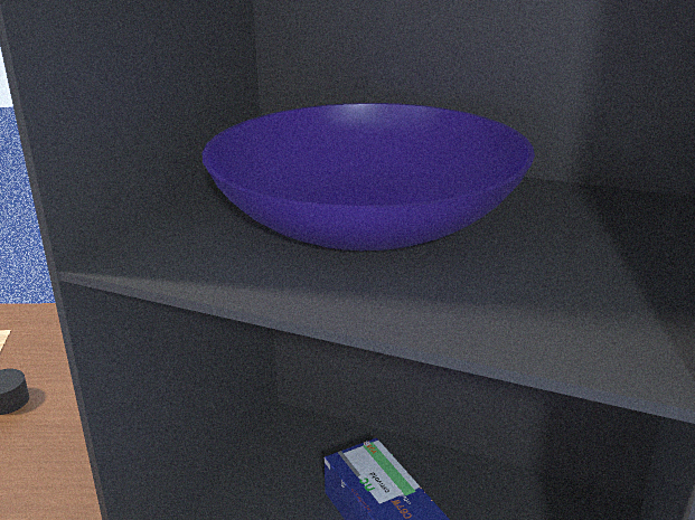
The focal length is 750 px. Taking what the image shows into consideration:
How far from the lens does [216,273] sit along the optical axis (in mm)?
377

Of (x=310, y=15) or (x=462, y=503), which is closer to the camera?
(x=310, y=15)

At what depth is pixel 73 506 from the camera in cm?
56.5

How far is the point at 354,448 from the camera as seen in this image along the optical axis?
561 mm

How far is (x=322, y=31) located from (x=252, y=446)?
1.100 ft

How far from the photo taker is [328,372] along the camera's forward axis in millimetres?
635

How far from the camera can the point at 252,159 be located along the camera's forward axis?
0.456m

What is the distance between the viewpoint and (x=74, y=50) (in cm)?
36.8

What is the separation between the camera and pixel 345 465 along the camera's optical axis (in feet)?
1.788

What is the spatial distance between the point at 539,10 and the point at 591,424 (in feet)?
0.971

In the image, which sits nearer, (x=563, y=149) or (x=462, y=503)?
(x=563, y=149)

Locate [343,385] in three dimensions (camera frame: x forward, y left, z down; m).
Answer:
(0.634, 0.004, 0.106)

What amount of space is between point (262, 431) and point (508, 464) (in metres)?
0.205

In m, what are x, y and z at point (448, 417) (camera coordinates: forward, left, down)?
(0.605, -0.081, 0.127)

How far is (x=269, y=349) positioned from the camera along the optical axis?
636 mm

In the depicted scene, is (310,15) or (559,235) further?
(310,15)

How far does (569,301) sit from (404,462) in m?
0.296
